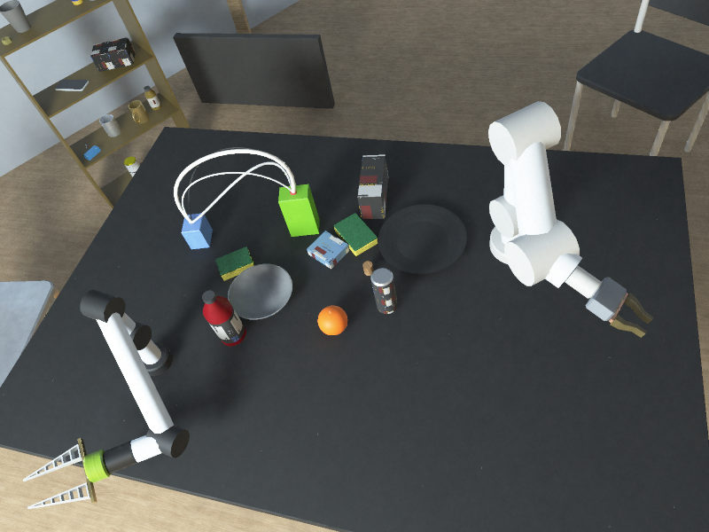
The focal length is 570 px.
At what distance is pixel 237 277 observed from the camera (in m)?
1.525

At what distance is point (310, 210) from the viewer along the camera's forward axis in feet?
5.036

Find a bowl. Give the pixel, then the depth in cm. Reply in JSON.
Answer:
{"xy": [260, 291], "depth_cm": 152.5}

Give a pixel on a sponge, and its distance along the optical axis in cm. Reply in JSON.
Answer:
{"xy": [234, 263], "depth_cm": 155.8}

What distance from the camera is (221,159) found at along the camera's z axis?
6.130 feet

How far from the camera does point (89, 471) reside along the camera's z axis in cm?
115.1

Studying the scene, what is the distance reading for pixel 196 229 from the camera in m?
1.589

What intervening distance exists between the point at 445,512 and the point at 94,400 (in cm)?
88.6

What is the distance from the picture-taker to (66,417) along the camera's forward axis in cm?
139.2

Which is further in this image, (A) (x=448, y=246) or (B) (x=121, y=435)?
(A) (x=448, y=246)

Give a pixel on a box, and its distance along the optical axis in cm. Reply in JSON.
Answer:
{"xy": [328, 249], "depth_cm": 154.4}

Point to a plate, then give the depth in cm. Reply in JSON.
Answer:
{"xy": [422, 238], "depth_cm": 154.8}

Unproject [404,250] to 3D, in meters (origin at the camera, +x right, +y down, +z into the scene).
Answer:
(0.135, -0.042, 1.534)

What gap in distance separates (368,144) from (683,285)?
0.971m

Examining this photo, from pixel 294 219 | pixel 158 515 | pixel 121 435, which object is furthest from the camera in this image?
pixel 158 515

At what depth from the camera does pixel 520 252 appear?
1.137 metres

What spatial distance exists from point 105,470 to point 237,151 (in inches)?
29.86

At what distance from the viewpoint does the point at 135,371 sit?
1.199 m

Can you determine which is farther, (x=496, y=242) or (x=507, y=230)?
(x=496, y=242)

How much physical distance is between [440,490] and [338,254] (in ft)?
2.141

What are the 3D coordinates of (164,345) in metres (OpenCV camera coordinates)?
(-0.480, 0.200, 1.434)
